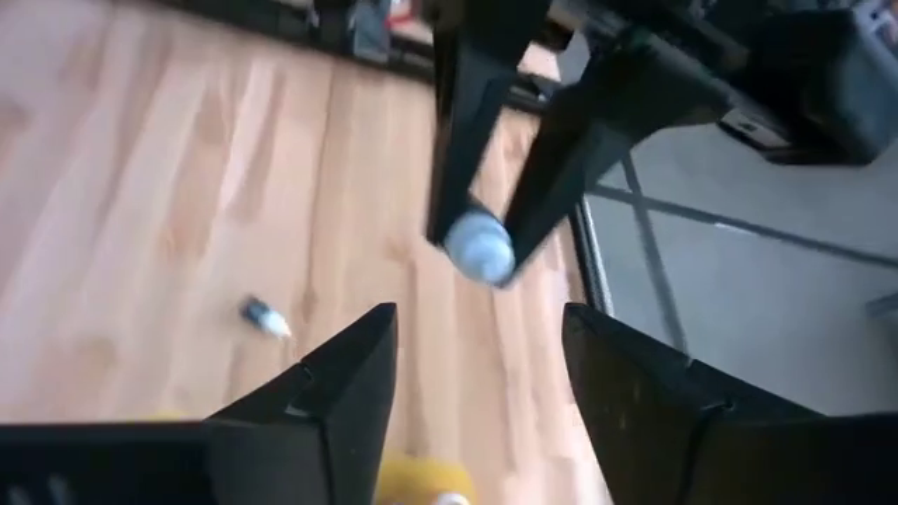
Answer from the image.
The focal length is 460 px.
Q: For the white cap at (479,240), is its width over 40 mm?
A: No.
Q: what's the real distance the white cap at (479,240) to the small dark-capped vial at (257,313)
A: 350 mm.
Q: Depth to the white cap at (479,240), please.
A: 128 mm.
